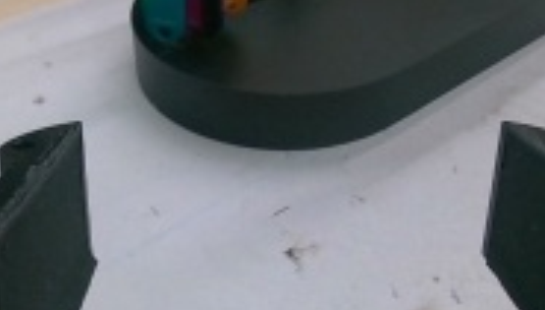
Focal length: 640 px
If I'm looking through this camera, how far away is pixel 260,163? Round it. 11in
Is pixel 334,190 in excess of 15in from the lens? no
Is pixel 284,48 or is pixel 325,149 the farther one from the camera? pixel 284,48
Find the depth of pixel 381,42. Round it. 14in
